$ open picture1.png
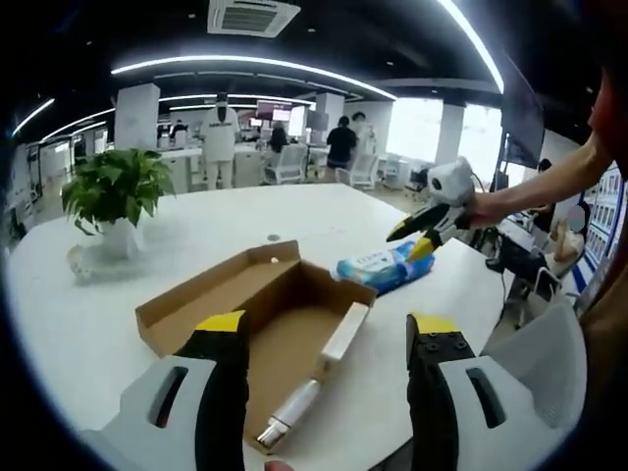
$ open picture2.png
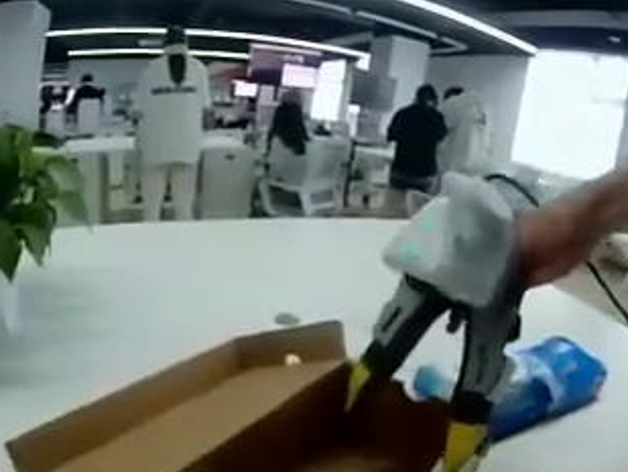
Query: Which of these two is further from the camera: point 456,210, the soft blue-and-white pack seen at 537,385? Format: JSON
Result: {"estimate": "soft blue-and-white pack seen at 537,385"}
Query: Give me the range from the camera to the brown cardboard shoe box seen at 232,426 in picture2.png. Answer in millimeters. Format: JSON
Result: {"estimate_mm": 296}
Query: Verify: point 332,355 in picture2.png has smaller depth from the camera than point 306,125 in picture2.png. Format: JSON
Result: {"estimate": true}
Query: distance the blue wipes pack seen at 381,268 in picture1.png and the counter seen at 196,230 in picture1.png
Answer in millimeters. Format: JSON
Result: {"estimate_mm": 564}
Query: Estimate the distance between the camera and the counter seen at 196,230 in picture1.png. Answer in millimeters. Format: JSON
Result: {"estimate_mm": 590}
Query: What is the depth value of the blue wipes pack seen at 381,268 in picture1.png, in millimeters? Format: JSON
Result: {"estimate_mm": 424}
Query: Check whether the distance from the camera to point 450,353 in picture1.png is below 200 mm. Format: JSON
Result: {"estimate": true}
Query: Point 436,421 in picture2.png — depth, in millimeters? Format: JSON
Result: {"estimate_mm": 341}
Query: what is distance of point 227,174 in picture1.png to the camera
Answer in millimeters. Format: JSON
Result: {"estimate_mm": 2612}
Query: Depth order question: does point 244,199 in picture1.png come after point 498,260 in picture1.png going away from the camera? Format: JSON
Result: {"estimate": true}
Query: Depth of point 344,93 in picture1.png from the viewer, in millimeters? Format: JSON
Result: {"estimate_mm": 5886}
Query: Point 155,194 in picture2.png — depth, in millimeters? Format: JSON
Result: {"estimate_mm": 2774}
